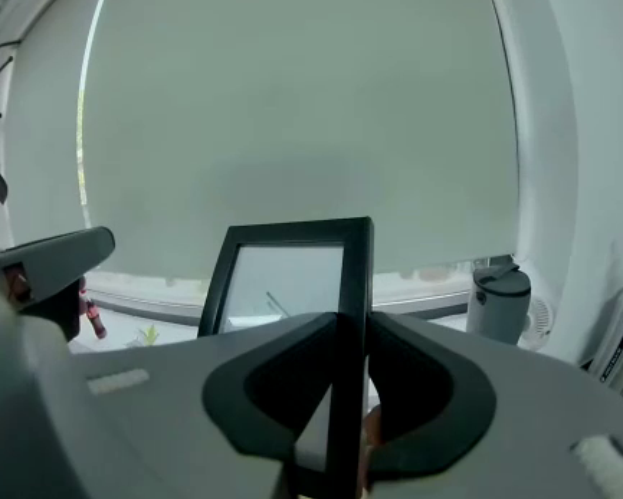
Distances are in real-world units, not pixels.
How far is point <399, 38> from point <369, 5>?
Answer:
145 mm.
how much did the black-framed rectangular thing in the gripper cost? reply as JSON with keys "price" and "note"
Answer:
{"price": null, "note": "can't tell the price from a photo"}
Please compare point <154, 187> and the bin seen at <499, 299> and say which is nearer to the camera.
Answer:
The bin seen at <499, 299>.
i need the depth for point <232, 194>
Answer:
626 mm.
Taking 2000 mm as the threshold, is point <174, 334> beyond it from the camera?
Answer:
No.
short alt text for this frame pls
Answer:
Gripper holding a black frame before a pale blind
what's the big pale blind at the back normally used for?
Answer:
blocking light and giving privacy
